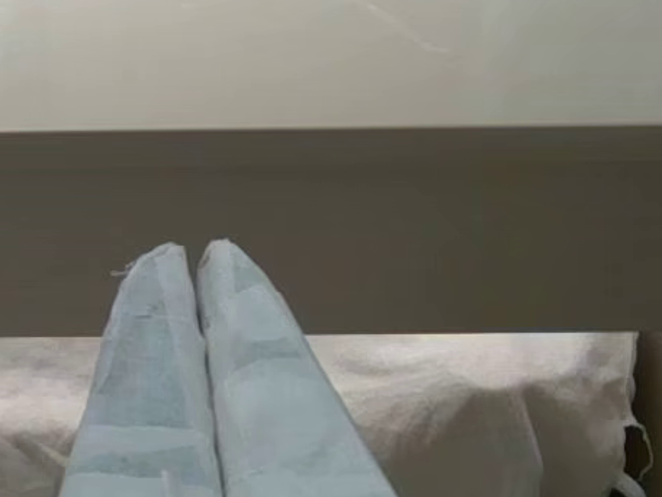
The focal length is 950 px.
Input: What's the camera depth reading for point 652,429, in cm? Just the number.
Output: 72.8
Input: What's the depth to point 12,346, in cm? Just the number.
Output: 62.6
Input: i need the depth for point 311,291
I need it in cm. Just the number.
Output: 37.7
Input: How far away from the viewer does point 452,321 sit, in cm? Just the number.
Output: 40.1
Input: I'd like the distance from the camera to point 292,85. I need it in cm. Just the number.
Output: 35.1
